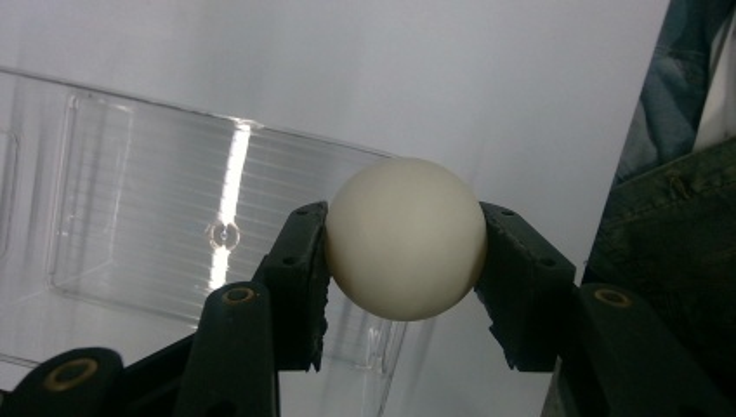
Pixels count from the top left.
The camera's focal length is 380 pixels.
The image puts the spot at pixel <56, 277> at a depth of 0.29 m.
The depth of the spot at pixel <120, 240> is 0.28 m.
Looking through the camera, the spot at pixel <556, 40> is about 0.25 m away.
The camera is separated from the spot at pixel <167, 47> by 0.26 m.
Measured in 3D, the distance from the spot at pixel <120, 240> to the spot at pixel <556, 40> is 0.34 m.
